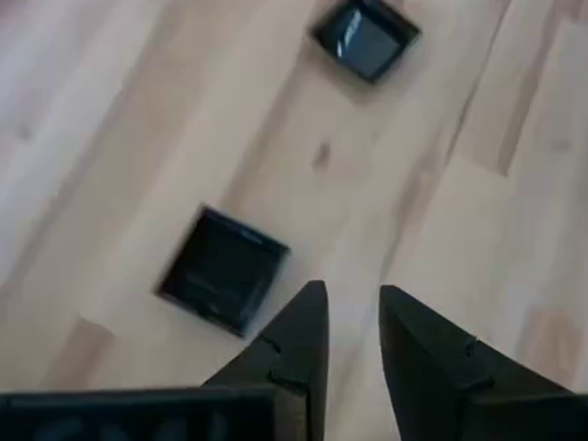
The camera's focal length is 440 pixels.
In this picture, how far from the camera is point 281,205, in meters? Leave out the unit.
0.293
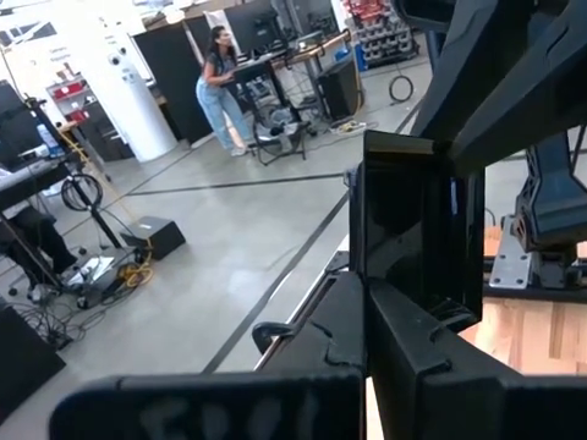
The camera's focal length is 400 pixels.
In this picture, how far from the camera is point 295,51, in meters? Leave out the unit.
4.409
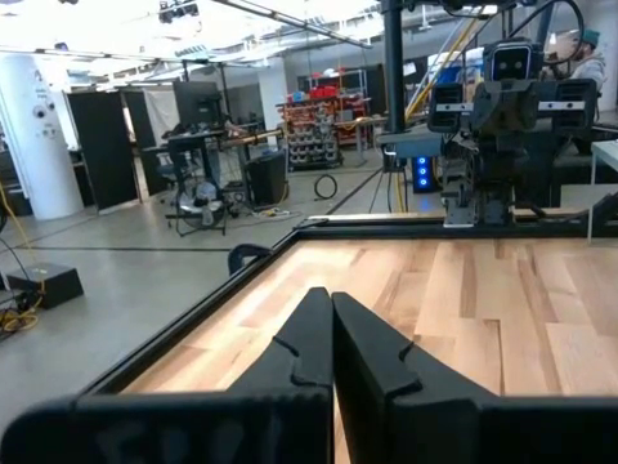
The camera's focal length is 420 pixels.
In this picture, how far from the camera is point 312,62, in meters? Leave out the unit.
5.305
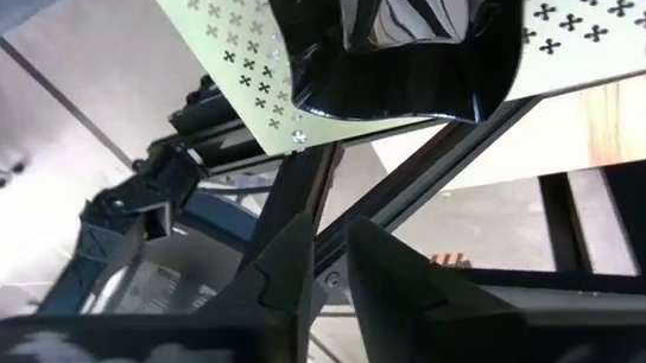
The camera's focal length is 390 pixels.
In this picture, how far from the camera is point 71,101, in meters? Leave out the unit.
1.806
